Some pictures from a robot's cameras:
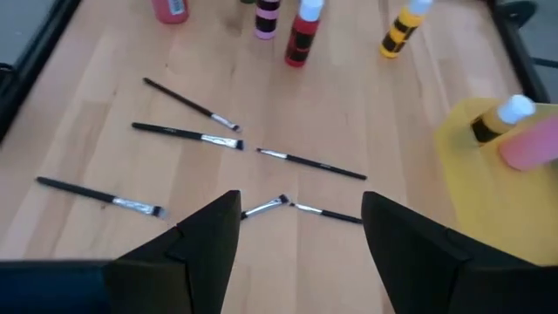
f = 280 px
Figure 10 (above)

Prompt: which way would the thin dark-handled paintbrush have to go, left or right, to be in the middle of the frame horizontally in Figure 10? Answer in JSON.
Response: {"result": "right"}

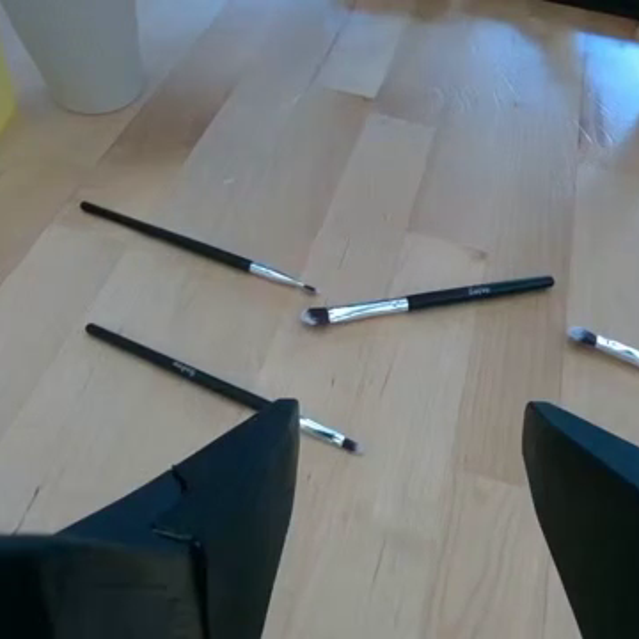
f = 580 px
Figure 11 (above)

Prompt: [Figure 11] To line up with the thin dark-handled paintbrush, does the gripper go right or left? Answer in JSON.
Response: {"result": "left"}

